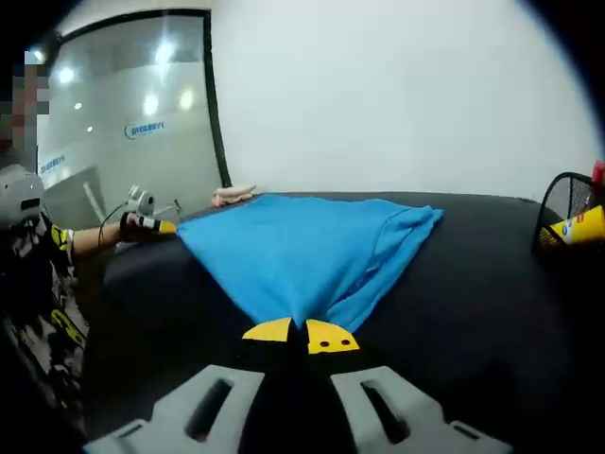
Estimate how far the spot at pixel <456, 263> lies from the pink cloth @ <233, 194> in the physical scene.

My estimate is 79.2 cm.

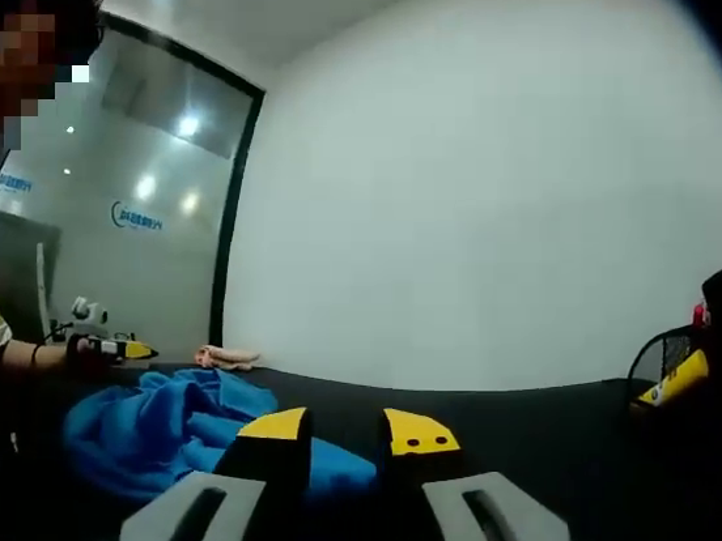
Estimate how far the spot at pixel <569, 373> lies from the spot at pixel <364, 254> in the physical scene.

My estimate is 58.3 cm.

